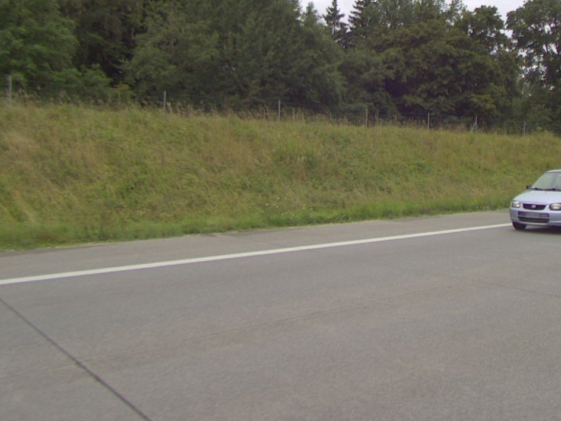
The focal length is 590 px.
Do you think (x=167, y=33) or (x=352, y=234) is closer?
(x=352, y=234)

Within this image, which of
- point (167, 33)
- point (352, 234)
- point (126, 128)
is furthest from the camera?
point (167, 33)

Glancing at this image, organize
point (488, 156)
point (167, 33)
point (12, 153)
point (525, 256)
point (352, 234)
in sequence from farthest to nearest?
point (167, 33), point (488, 156), point (12, 153), point (352, 234), point (525, 256)

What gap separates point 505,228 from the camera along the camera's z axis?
13393 millimetres

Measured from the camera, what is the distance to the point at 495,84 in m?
40.2

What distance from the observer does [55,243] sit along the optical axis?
38.9 ft

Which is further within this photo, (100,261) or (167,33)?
(167,33)

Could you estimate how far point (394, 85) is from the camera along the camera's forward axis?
41.2 metres

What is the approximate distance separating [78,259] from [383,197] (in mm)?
13517

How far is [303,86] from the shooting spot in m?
33.4

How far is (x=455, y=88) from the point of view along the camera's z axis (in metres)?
40.9

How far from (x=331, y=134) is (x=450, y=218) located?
31.3ft

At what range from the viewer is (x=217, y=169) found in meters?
19.5

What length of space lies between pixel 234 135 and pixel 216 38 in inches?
451

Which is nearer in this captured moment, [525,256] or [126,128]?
[525,256]

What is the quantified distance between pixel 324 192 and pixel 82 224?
923cm

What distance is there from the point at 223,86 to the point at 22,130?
773 inches

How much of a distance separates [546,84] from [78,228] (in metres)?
58.0

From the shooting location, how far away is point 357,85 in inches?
1494

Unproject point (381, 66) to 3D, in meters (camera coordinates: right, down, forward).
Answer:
(6.77, -9.25, 38.29)

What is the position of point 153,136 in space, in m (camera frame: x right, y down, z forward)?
(-4.16, -2.36, 19.92)

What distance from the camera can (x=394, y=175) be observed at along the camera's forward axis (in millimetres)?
23605

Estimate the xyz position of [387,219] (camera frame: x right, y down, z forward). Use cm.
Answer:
(290, 23, 1571)
